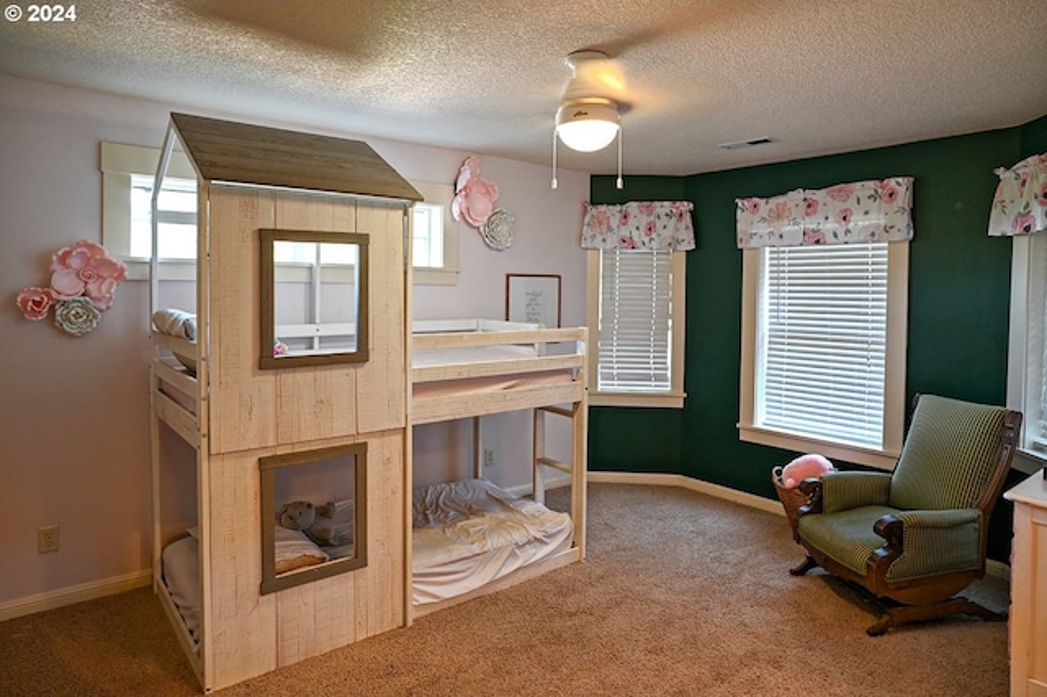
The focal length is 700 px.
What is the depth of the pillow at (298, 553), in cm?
286.9
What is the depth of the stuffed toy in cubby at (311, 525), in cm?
345.3
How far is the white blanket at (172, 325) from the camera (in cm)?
278.5
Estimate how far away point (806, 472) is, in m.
3.891
